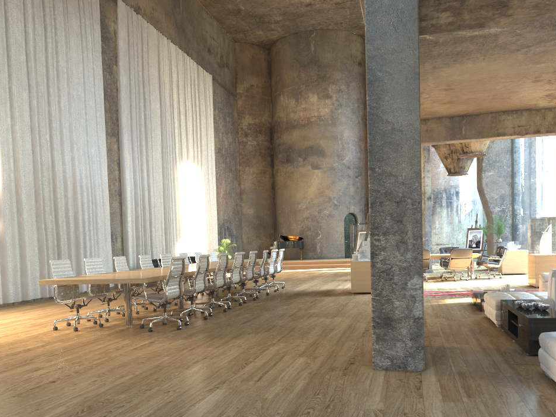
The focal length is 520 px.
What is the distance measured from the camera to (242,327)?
7.10m

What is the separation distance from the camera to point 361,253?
24126mm

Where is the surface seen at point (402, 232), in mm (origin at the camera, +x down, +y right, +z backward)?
(205, 1082, -4488)

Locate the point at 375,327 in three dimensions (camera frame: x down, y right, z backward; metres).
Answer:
(1.04, 0.86, -4.49)

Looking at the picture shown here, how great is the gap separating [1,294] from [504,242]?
47.2 metres

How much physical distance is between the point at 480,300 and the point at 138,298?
5134 mm

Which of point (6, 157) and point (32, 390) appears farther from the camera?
point (6, 157)

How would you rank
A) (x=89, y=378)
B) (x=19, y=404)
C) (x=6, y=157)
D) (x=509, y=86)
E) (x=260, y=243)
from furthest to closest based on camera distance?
(x=260, y=243) > (x=6, y=157) > (x=509, y=86) > (x=89, y=378) > (x=19, y=404)

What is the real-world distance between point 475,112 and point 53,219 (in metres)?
10.0

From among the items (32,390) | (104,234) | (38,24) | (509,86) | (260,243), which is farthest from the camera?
(260,243)

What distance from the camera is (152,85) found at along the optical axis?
18.2 m

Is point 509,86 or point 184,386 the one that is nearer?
point 184,386

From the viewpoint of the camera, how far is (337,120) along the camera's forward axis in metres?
26.4

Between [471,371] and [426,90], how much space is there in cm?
661

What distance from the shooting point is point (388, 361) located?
175 inches

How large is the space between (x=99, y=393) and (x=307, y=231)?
2236 cm

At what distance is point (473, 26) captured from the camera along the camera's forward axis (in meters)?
5.48

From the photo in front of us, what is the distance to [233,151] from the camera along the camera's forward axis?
26.6 m

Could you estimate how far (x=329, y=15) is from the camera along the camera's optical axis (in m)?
25.1

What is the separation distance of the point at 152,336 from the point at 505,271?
12.3 metres

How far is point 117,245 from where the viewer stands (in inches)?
612

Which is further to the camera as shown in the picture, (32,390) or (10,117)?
(10,117)

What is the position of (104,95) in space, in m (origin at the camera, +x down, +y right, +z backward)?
(-3.22, -5.02, -15.59)
